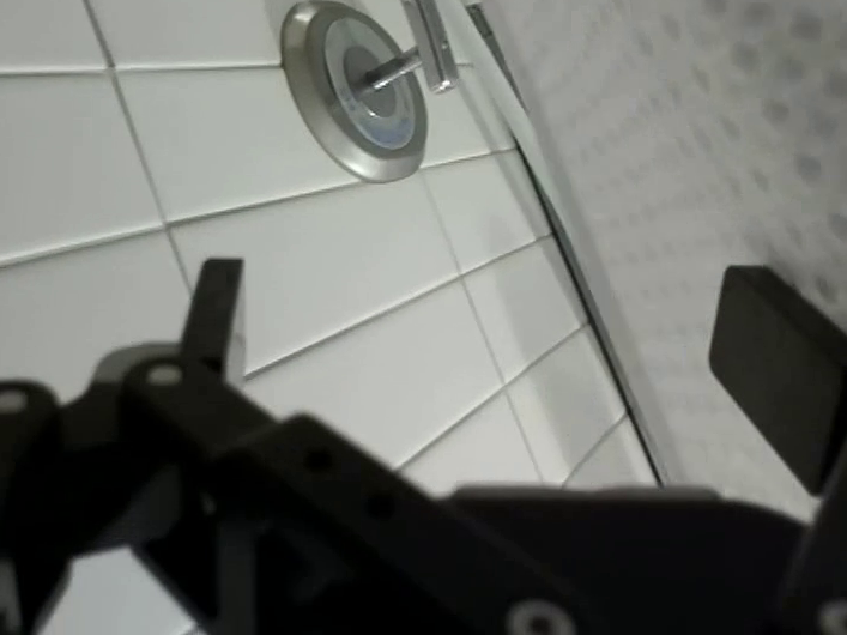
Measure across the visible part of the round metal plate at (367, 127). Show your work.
True size ~ 11.6 cm
Opposite edges: (302, 3), (406, 175)
Apparent size = sqrt((406 - 302)**2 + (175 - 3)**2) = 201 px
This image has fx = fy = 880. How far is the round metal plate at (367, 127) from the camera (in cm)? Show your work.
Distance from the camera = focal length * true size / apparent size = 880 * 11.6 / 201 = 50.8 cm
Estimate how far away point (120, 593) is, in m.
0.290
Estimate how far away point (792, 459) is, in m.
0.136
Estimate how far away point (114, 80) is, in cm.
37.8
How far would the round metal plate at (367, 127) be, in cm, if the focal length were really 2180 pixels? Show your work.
Distance from the camera = focal length * true size / apparent size = 2180 * 11.6 / 201 = 125.8 cm
